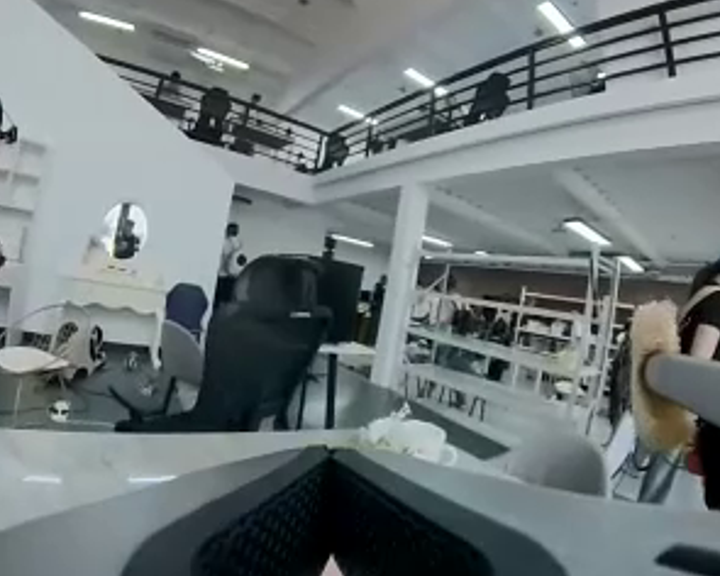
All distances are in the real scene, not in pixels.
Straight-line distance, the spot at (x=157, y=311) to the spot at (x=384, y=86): 4.9 m.
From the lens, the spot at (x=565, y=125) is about 2.6 m away.
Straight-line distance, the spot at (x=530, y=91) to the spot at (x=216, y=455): 3.8 m.
